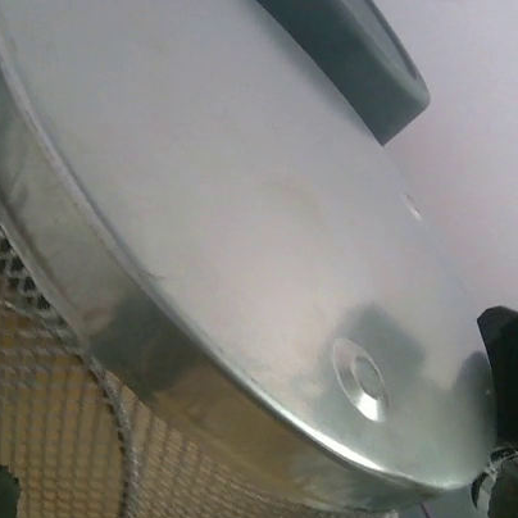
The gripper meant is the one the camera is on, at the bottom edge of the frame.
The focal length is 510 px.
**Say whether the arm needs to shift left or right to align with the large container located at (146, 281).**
left

